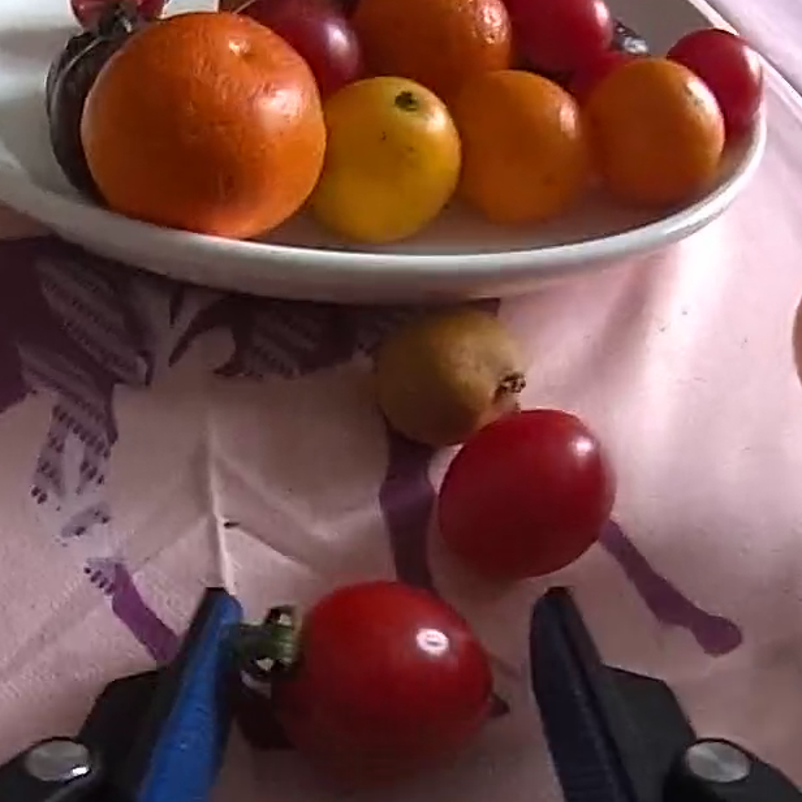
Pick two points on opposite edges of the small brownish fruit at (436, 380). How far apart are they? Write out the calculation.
Actual size ≈ 2.9 cm
Endpoints: (382, 415), (510, 333)
Apparent size = sqrt((510 - 382)^2 + (415 - 333)^2) = 152 px
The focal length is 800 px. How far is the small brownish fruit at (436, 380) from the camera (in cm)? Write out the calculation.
Depth = focal length * actual size / apparent size = 800 * 2.9 / 152 = 15.3 cm
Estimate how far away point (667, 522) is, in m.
0.16
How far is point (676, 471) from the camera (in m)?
0.16
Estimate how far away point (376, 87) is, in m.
0.16
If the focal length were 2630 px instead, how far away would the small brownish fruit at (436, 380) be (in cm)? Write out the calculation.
Depth = focal length * actual size / apparent size = 2630 * 2.9 / 152 = 50.2 cm
